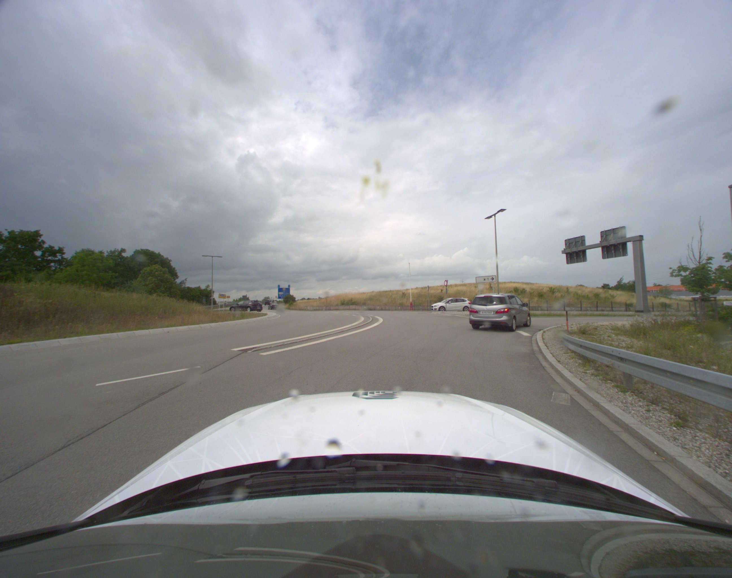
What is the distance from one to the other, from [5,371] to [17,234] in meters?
65.3

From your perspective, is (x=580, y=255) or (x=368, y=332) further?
(x=580, y=255)

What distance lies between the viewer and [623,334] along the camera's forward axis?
36.5 feet

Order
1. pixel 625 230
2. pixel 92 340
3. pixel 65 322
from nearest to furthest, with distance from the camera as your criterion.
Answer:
pixel 92 340, pixel 65 322, pixel 625 230

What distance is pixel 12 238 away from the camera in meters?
44.0

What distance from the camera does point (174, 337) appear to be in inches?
419

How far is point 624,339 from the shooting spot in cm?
967

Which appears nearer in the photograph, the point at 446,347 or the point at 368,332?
the point at 446,347

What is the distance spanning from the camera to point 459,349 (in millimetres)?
7496

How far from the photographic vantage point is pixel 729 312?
47.7 feet

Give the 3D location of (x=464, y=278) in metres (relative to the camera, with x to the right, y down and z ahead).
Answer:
(7.26, -0.66, 21.31)

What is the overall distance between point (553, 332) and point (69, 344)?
56.8 ft

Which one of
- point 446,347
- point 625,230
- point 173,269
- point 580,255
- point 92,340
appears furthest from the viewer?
point 173,269

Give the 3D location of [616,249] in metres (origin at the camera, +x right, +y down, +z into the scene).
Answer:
(25.26, -3.84, 28.24)

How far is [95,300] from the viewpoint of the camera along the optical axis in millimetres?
18091

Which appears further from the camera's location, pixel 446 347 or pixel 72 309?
pixel 72 309

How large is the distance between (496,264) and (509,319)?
11.8 m

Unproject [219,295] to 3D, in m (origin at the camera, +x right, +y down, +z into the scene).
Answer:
(-22.51, 1.14, 40.77)

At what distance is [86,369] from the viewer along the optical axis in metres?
6.06

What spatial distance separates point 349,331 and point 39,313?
15.4 metres

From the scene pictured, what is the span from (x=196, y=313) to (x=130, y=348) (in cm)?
1365

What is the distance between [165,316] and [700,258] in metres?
30.3

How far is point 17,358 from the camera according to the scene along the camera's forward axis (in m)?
7.43
